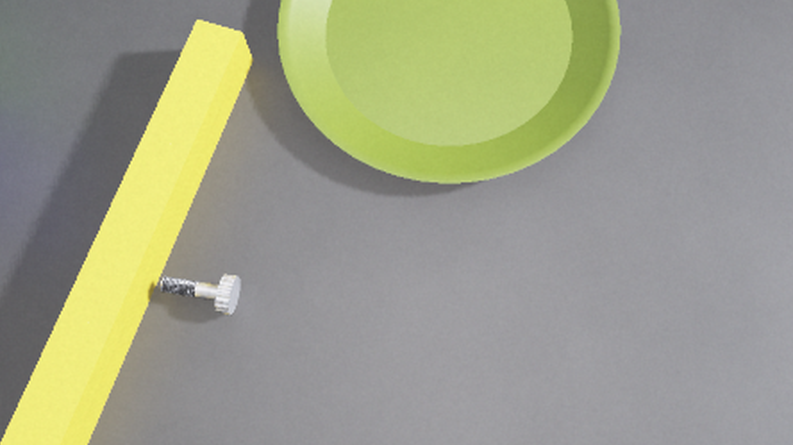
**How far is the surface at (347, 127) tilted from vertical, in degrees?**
62

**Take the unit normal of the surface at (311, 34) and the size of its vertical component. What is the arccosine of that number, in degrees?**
27

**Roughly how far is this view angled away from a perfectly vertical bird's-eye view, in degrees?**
17

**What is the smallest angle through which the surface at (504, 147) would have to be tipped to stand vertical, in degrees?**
63

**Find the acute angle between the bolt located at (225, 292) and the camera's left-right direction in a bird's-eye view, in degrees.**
10

